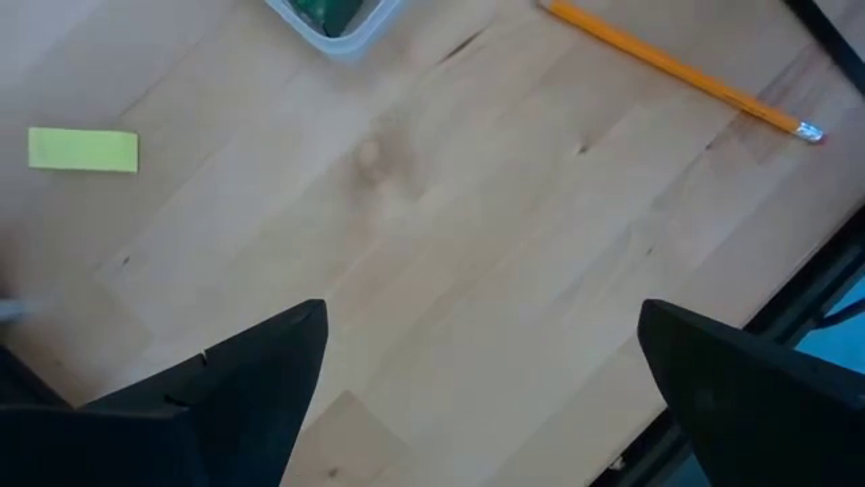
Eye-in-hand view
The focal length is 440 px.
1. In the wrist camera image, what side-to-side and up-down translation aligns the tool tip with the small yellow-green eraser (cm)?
20.4 centimetres left and 2.7 centimetres up
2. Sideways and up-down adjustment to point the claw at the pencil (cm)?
12.8 centimetres right and 6.8 centimetres up
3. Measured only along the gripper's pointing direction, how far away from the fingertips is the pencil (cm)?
17.4 centimetres
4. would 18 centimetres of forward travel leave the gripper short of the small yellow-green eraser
no
